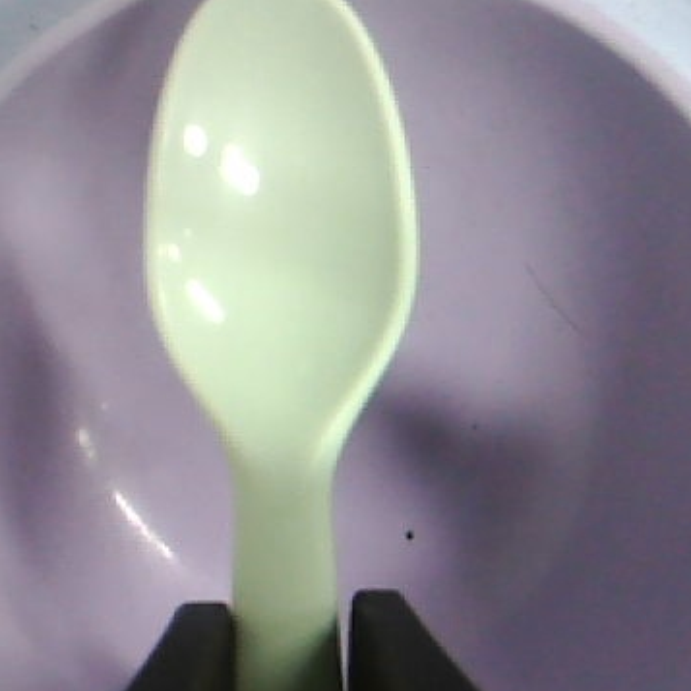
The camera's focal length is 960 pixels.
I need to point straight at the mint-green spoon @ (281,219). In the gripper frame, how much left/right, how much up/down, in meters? Left: 0.001 m and up: 0.051 m.
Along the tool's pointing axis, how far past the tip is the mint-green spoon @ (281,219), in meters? 0.023 m.
